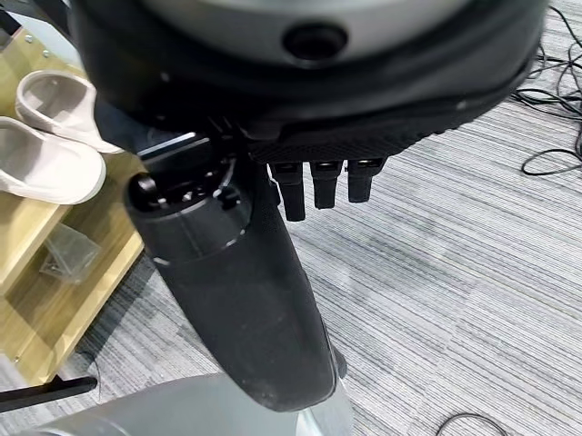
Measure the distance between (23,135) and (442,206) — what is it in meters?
0.721

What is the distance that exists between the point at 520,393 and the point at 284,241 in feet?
1.897

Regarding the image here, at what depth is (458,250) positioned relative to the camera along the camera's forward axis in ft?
1.714

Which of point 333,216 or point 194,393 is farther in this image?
point 333,216

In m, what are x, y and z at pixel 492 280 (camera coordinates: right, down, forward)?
(0.361, 0.096, 0.493)

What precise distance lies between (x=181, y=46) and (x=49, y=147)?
501 mm

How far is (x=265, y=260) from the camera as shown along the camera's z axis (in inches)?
2.40

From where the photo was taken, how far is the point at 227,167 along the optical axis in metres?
0.054

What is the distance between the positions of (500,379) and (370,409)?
21.5cm

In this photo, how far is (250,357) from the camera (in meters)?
0.071

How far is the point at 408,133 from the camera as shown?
0.055m

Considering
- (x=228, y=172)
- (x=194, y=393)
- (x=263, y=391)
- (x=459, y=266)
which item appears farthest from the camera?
(x=459, y=266)

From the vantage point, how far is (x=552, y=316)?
1.491 feet

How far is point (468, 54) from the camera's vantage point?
4.1 cm

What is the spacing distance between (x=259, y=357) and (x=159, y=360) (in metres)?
0.620

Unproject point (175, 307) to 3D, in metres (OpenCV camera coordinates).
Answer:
(-0.256, 0.178, 0.606)

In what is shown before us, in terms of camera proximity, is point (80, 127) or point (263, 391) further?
point (80, 127)

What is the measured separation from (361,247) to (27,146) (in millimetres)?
582

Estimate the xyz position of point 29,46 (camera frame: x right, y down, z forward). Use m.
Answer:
(-0.441, -0.304, 0.451)

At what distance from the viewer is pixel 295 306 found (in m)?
0.069

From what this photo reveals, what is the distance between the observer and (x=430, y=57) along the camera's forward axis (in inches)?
1.63

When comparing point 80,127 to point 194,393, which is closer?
point 194,393

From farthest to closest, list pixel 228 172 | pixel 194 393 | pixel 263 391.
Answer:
pixel 194 393
pixel 263 391
pixel 228 172
